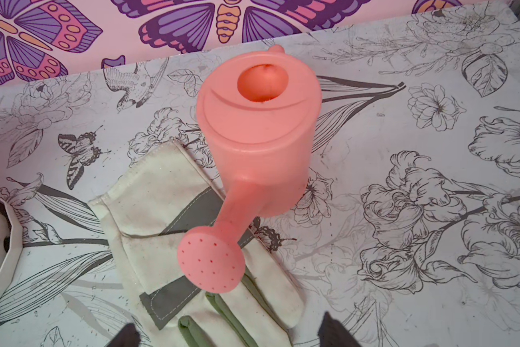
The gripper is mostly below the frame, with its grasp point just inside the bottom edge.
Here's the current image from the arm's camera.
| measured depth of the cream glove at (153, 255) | 27 cm. |
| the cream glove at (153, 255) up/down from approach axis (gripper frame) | Down by 10 cm. |
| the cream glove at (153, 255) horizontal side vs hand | Left. |
